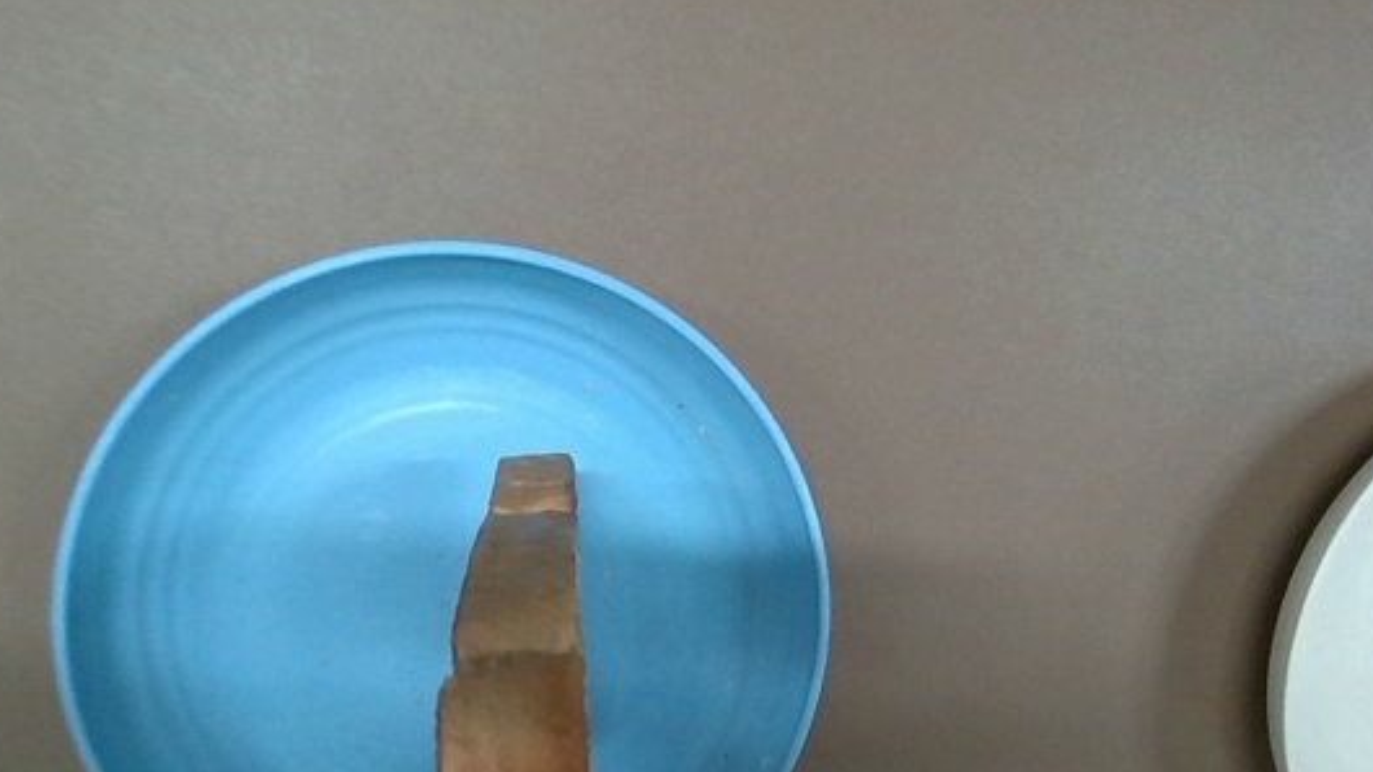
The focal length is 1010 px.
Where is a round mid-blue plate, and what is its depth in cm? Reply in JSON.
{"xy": [281, 501], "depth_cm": 26.8}
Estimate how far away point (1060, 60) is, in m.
0.278
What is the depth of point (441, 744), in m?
0.121
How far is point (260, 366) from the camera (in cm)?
26.2
